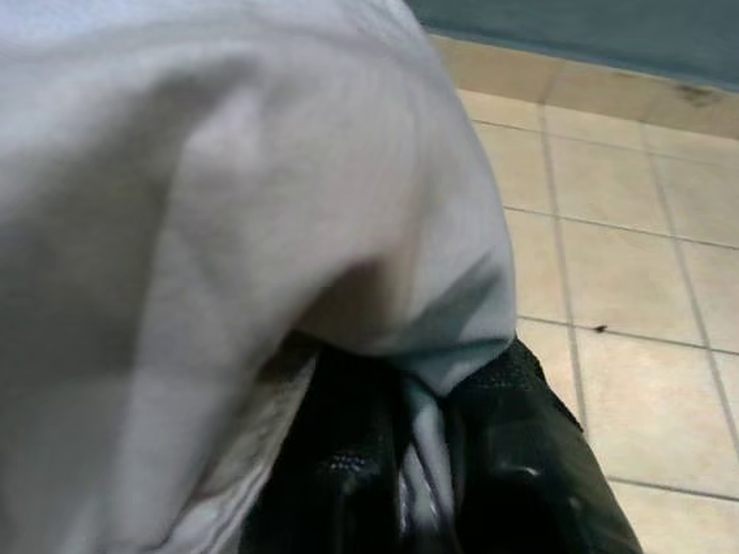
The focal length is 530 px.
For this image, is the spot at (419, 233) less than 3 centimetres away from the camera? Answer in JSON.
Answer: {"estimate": false}
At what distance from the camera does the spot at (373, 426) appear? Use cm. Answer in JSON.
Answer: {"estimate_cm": 6}
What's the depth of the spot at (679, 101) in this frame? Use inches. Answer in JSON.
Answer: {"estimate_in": 41}
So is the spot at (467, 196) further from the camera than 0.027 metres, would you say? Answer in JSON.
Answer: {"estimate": true}
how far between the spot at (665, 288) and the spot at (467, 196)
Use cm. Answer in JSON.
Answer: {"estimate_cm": 95}
